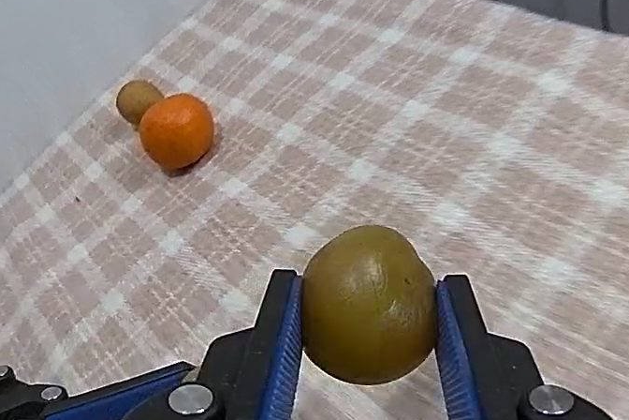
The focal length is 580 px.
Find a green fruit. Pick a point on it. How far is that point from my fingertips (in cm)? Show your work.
Where the fingertips would meet: pixel (369, 303), depth ≈ 12.9 cm
Green fruit: pixel (366, 290), depth ≈ 10.9 cm
Forward = object depth − fingertip depth = 10.9 − 12.9 = -2.0 cm
Right of the fingertips ≈ -0.1 cm
Down from the fingertips ≈ -0.8 cm
Distance = √(forward² + right² + down²) = √((-2.0)² + (-0.1)² + (-0.8)²) = 2.2 cm
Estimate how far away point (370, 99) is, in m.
0.274
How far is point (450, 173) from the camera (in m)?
0.228
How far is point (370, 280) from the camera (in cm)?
11.0
